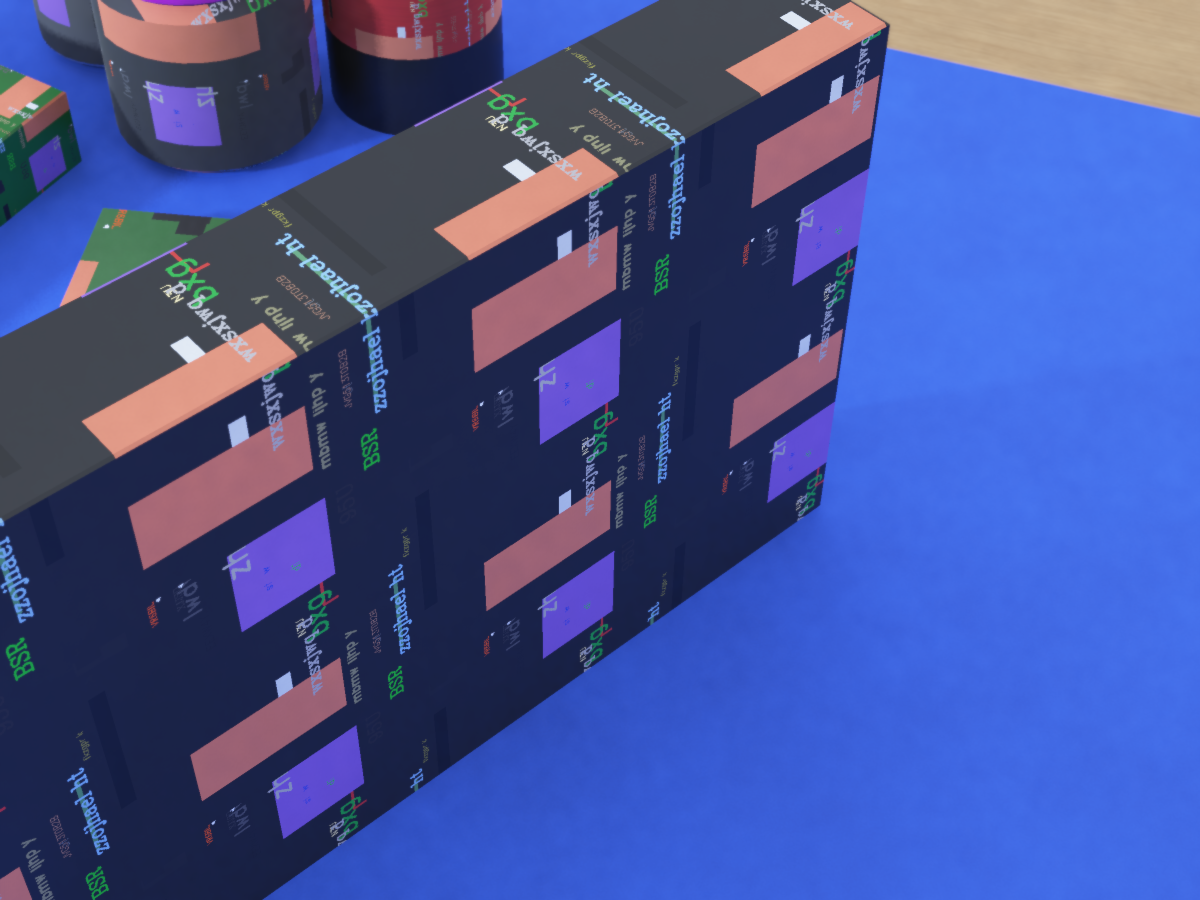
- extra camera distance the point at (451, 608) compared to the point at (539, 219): 78 mm.
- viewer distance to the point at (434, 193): 495 mm.
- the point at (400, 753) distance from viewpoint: 595 mm.
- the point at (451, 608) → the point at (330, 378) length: 119 mm.
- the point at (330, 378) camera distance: 469 mm.
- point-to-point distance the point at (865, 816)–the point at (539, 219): 233 mm.
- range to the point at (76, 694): 472 mm.
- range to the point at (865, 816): 613 mm.
